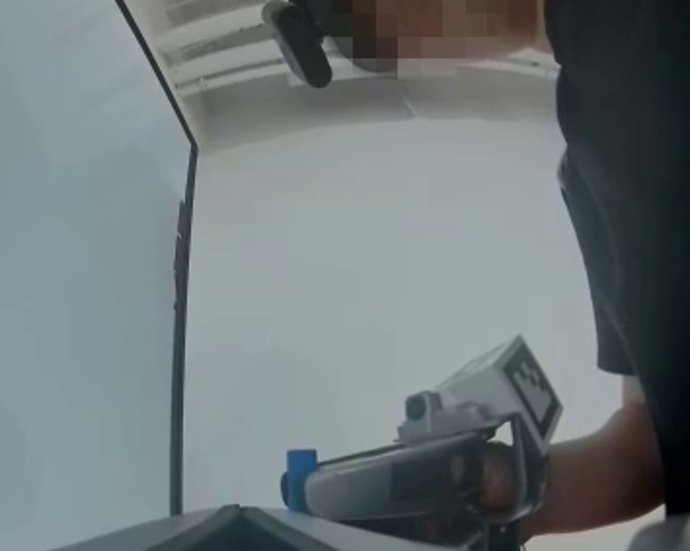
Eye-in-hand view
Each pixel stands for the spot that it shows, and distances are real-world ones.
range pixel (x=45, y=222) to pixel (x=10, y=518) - 0.173 meters
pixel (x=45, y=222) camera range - 0.124 meters
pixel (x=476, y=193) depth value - 1.247 meters
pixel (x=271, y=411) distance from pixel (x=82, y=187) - 0.717 meters
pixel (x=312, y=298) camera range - 0.936 meters
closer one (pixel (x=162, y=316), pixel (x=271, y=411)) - Pixel (x=162, y=316)
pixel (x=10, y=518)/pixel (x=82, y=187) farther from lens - Pixel (x=82, y=187)
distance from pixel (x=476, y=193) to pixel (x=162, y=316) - 1.271 meters
